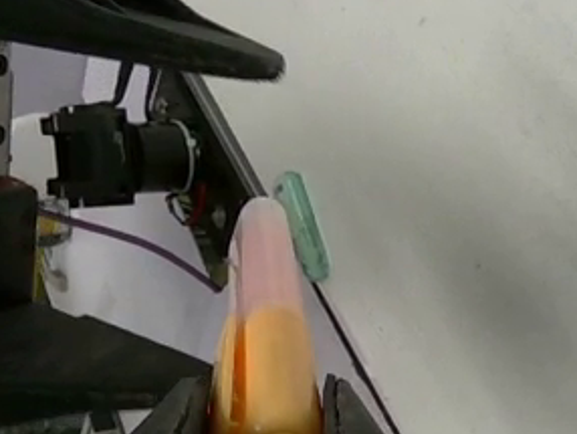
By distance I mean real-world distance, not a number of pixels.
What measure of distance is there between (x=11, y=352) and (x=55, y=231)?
911 mm

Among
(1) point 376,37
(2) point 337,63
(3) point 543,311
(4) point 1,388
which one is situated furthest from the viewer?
(2) point 337,63

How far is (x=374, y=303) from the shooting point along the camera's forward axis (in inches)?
20.65

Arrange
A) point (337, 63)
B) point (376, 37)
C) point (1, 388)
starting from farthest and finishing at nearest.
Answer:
point (337, 63) → point (376, 37) → point (1, 388)

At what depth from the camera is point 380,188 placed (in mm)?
514

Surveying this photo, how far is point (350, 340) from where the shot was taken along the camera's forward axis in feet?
1.814

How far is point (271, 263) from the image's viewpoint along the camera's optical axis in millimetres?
181

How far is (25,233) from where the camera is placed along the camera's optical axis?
24.3 centimetres

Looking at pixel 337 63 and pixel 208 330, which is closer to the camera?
pixel 337 63

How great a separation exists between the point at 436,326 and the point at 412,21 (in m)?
0.181

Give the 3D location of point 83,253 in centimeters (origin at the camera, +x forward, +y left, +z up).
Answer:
(107.6, 27.7, -5.1)

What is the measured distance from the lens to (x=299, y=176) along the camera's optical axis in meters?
0.595

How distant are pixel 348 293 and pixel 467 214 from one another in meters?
0.131

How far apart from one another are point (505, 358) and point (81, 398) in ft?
0.928

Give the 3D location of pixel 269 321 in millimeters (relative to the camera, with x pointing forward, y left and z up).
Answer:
(150, 4, -20)

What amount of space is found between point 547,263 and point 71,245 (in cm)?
84.2

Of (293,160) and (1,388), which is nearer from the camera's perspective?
(1,388)

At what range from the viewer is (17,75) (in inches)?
37.61

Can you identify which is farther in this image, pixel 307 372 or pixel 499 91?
pixel 499 91

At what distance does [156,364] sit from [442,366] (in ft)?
0.941

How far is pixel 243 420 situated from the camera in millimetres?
124

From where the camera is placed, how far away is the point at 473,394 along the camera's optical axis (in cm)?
44.8

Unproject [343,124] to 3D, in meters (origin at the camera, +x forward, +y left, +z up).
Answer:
(0.543, -0.037, 0.061)
